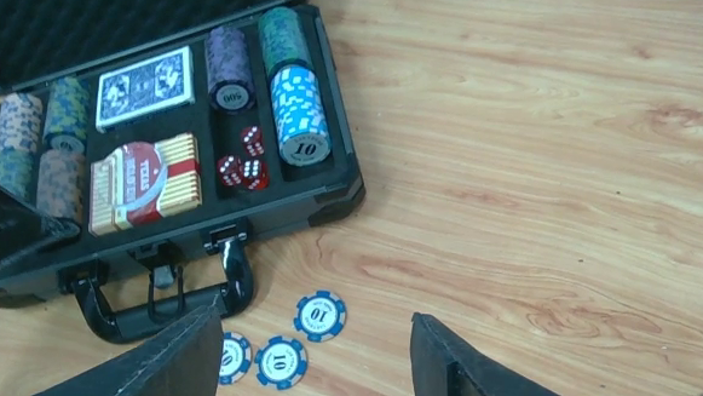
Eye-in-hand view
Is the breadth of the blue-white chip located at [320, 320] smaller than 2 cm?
no
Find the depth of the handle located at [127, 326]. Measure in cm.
39.9 cm
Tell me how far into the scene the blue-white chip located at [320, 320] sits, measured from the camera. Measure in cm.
38.4 cm
